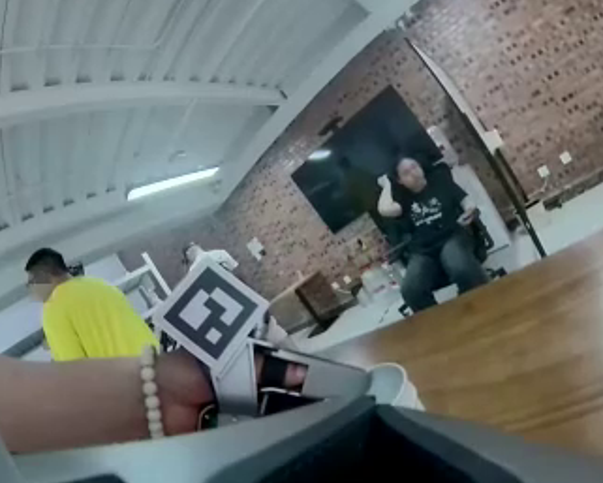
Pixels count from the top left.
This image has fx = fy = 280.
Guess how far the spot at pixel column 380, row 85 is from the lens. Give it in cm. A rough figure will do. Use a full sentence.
Relative to the camera, the spot at pixel column 380, row 85 sits at a depth of 273 centimeters.
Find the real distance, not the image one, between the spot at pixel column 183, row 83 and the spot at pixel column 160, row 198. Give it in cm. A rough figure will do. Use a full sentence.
Taking depth into account, the spot at pixel column 183, row 83 and the spot at pixel column 160, row 198 are 198 centimeters apart.
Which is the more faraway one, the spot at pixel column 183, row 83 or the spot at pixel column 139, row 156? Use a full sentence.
Checking the spot at pixel column 183, row 83 against the spot at pixel column 139, row 156, the farther from the camera turns out to be the spot at pixel column 139, row 156.
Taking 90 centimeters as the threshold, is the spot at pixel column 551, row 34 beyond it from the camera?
Yes.
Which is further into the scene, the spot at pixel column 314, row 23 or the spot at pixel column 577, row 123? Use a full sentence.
Between the spot at pixel column 314, row 23 and the spot at pixel column 577, row 123, the more distant from the lens is the spot at pixel column 314, row 23.
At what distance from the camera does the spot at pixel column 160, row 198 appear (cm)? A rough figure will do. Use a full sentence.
Along the camera's viewing axis, the spot at pixel column 160, row 198 is 400 centimeters out.
